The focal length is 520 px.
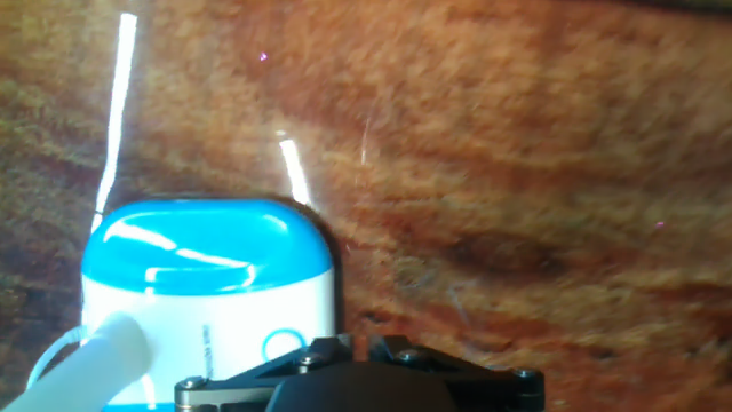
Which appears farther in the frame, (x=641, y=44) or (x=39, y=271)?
(x=39, y=271)

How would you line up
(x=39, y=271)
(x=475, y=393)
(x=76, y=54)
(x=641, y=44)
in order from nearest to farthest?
(x=475, y=393), (x=641, y=44), (x=76, y=54), (x=39, y=271)

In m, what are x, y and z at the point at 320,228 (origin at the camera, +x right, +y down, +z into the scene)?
(-0.031, 0.017, 0.330)

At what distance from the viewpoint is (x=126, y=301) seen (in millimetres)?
313

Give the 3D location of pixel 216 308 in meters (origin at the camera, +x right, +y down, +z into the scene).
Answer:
(-0.091, 0.064, 0.309)

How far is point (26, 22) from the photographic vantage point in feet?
1.030

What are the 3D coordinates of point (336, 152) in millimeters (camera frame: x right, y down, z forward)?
(-20, -30, 320)

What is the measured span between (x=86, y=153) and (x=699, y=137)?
37.4 centimetres

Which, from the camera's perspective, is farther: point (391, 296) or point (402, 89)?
point (391, 296)

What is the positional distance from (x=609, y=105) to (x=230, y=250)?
0.783 feet

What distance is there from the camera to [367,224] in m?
0.328

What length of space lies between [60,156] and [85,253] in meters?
0.065

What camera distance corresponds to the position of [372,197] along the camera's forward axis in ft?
1.064

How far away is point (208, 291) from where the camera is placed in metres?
0.308

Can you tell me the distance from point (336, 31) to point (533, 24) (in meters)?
0.114

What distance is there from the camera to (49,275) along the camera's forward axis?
348 mm

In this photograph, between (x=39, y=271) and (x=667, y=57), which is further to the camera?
(x=39, y=271)

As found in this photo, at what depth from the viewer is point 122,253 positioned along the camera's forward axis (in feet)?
1.023

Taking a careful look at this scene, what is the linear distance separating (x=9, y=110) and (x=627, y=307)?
0.409 meters

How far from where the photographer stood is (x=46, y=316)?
1.164 ft

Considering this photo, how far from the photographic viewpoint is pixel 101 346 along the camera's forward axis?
29.2 centimetres

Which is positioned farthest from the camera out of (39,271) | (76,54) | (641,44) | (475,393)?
(39,271)

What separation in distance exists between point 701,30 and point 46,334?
45.7cm
